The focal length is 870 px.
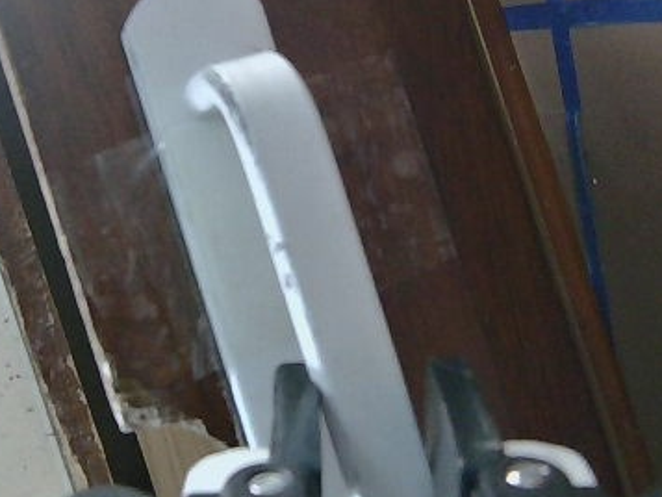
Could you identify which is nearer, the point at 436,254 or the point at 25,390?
the point at 436,254

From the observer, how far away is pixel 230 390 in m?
0.161

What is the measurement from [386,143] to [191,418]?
6.7cm

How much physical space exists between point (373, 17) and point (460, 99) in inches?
5.92

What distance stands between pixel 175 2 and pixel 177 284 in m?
0.053

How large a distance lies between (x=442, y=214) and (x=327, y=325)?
0.061 m

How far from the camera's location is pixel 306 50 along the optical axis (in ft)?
0.570

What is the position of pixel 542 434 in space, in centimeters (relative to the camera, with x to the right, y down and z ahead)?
(8.0, 7.0, 33.5)

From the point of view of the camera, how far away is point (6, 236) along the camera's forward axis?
0.897ft

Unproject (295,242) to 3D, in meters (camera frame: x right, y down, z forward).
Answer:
(-0.005, -0.001, 0.135)

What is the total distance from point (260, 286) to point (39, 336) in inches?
5.79

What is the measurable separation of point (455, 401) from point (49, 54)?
9.6 cm

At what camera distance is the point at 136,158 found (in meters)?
0.161

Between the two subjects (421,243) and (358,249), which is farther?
(421,243)

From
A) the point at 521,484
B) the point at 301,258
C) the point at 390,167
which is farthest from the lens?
the point at 390,167

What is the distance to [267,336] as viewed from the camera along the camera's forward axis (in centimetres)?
15.5

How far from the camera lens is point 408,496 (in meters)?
0.139

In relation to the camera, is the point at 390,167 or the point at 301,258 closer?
the point at 301,258

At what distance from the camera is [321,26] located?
0.177 m

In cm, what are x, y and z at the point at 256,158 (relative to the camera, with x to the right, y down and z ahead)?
(-1.2, -1.4, 13.4)

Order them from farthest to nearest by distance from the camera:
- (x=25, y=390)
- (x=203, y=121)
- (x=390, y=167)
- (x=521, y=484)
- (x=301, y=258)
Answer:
(x=25, y=390)
(x=390, y=167)
(x=203, y=121)
(x=301, y=258)
(x=521, y=484)

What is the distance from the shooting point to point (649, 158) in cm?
29.2

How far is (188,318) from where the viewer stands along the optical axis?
163 millimetres
